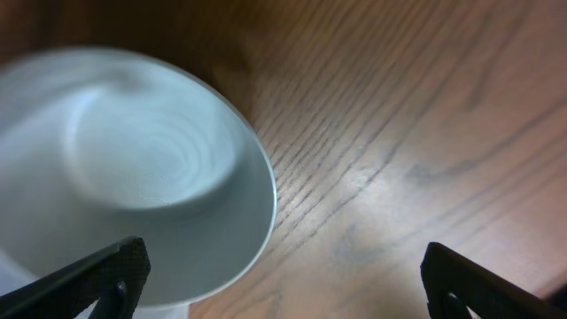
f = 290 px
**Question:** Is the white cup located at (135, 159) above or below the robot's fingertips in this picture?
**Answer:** In the picture, the white cup located at (135, 159) is above the robot's fingertips.

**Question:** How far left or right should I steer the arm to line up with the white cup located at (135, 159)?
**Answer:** 0.079 metres left, approximately.

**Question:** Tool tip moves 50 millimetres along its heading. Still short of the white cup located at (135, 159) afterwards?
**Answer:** Yep

